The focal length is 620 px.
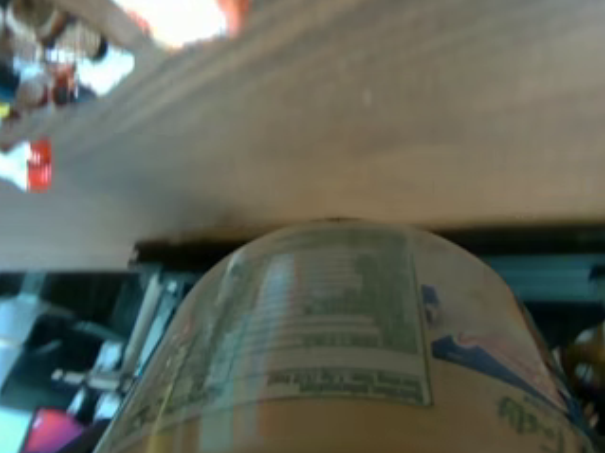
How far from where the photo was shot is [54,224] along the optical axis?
0.553m

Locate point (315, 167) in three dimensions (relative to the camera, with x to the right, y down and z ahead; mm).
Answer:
(8, -30, 316)

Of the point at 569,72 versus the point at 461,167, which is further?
the point at 461,167

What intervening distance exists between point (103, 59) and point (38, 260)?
506 mm

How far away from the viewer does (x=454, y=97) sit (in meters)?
0.230

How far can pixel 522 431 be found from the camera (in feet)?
0.202

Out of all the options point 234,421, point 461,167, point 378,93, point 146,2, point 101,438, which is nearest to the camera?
point 234,421

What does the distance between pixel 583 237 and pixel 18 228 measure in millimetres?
500

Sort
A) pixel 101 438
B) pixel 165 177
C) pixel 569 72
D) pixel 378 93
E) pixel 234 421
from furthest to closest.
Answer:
pixel 165 177 → pixel 378 93 → pixel 569 72 → pixel 101 438 → pixel 234 421

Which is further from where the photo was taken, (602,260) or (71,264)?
(71,264)

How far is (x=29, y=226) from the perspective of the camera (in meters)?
0.574

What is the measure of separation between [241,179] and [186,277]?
0.151 m

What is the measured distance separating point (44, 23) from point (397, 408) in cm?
23.3

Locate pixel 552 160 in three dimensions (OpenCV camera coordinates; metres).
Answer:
(0.105, -0.028, 0.250)

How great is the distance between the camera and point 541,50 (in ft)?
0.637

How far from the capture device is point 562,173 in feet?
0.843

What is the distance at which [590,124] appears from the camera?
221 mm

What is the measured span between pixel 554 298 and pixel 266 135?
0.185 m

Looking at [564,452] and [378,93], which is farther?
[378,93]

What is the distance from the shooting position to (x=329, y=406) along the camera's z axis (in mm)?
62

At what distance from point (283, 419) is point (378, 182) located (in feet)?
0.847

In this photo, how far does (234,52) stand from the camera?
0.794 feet

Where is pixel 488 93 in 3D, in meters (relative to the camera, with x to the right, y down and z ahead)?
(0.069, -0.049, 0.222)
